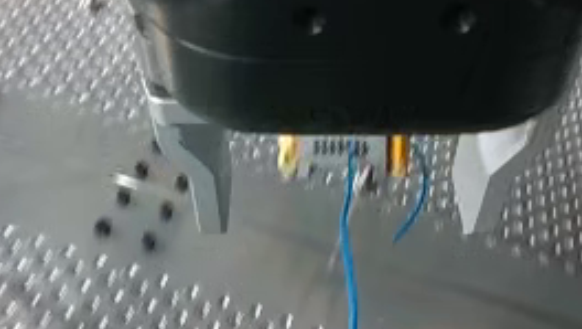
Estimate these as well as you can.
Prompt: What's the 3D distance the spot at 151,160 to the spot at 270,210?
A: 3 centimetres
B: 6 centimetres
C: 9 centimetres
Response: C

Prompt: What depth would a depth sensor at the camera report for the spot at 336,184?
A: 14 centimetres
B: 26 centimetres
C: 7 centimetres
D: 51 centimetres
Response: D

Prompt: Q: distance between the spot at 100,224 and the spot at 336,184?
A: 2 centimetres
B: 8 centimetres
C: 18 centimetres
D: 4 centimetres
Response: C

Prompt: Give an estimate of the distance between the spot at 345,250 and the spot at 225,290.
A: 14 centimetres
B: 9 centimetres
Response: B

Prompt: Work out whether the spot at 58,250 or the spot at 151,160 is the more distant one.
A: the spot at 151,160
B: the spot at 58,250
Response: A

